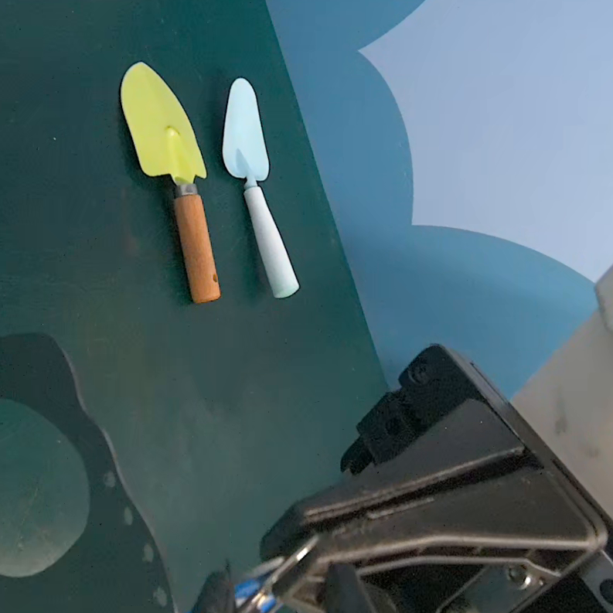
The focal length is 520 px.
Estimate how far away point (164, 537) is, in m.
0.352
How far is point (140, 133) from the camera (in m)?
0.393
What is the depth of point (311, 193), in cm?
61.7
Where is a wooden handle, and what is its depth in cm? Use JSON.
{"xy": [185, 206], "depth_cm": 40.2}
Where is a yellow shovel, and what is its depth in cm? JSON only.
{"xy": [159, 124], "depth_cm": 40.8}
